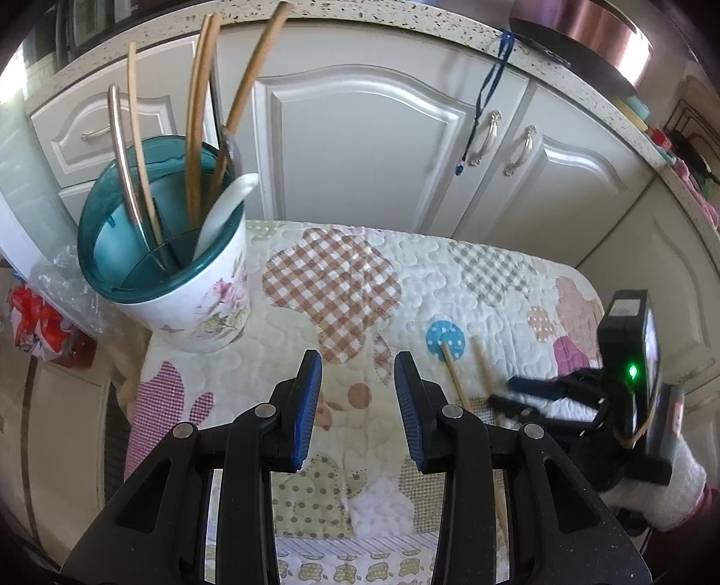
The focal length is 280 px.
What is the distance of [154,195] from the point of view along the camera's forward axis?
164 mm

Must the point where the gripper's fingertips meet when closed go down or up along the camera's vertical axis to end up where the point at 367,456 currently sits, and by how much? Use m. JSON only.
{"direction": "down", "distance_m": 0.090}

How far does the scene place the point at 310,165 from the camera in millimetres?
409

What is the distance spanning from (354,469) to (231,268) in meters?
0.168

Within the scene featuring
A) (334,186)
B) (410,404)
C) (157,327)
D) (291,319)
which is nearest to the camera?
(410,404)

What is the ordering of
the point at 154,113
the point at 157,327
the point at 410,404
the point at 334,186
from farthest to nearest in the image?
the point at 334,186
the point at 154,113
the point at 157,327
the point at 410,404

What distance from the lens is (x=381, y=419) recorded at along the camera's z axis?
0.205 meters

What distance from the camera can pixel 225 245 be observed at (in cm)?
13.9

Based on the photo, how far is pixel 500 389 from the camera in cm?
23.1

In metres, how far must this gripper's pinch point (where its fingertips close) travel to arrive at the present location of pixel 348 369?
0.098

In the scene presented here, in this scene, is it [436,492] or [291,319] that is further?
[291,319]

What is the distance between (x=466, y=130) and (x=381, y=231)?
226 millimetres

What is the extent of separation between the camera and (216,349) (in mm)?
213

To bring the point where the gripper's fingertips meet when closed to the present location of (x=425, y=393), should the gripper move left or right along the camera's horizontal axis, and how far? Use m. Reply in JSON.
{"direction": "right", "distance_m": 0.024}

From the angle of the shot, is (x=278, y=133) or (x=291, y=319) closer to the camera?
(x=291, y=319)

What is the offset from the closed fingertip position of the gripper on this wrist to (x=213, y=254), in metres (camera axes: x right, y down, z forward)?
(-0.075, -0.055, 0.001)

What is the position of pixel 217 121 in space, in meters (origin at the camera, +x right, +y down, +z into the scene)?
(-0.209, -0.259, 0.319)

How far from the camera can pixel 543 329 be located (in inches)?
10.78

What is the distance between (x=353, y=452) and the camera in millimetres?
188

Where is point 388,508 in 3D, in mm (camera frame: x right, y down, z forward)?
(25, 165, 165)

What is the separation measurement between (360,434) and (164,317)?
16.2 centimetres

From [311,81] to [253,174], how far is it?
0.899 ft

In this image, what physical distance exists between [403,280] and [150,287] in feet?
0.740

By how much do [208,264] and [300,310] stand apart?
12.4 centimetres

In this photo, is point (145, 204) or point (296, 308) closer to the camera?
point (145, 204)

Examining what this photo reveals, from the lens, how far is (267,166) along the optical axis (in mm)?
406

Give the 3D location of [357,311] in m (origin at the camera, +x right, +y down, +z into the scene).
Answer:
(0.002, 0.016, 0.254)
